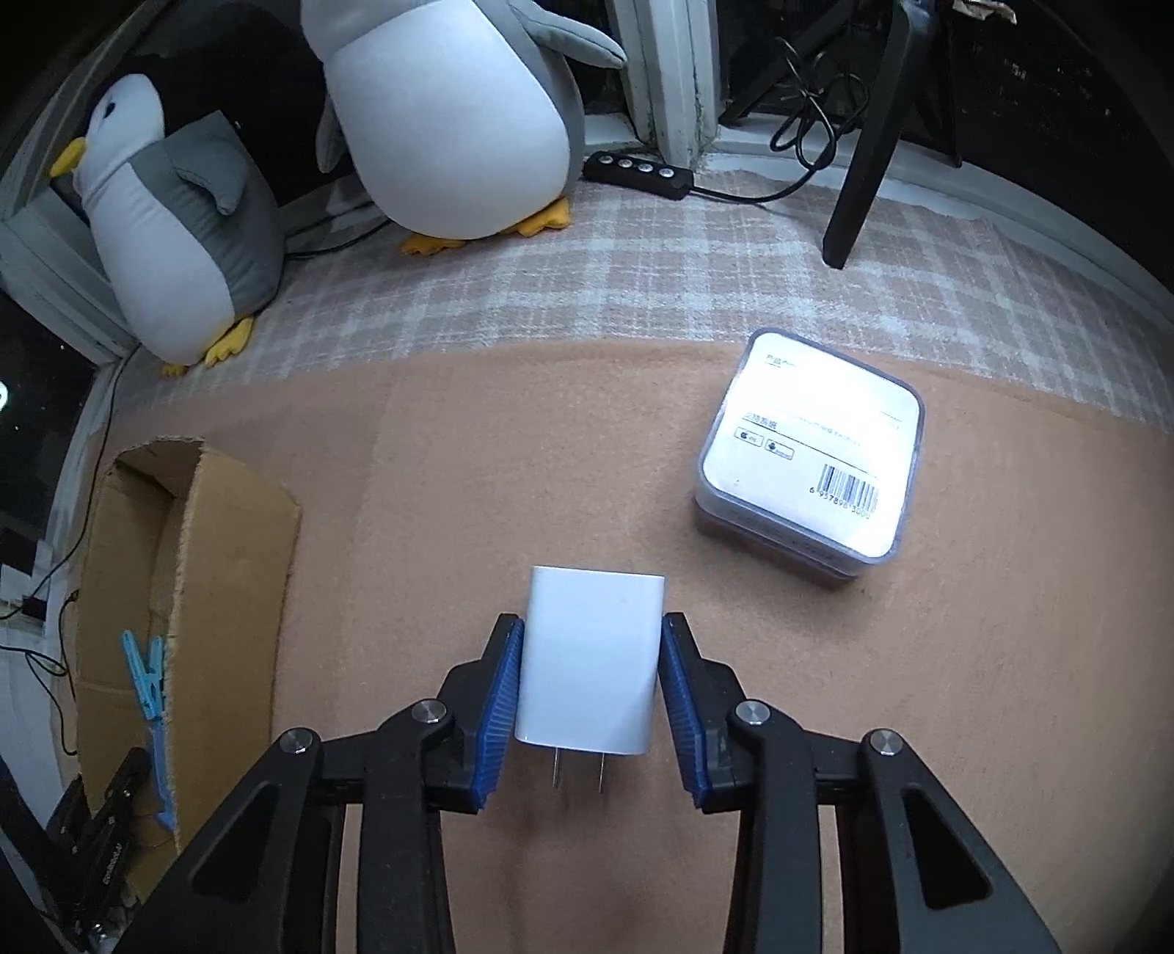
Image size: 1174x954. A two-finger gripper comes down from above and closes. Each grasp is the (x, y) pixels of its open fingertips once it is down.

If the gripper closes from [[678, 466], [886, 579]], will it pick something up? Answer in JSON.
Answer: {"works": true}

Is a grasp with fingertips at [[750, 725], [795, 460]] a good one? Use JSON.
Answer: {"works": false, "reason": "finger_hits_object"}

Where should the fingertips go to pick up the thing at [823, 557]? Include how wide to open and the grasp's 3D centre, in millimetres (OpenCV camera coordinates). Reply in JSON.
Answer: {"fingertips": [[695, 411], [914, 509]], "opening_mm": 90, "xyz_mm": [77, -18, 146]}

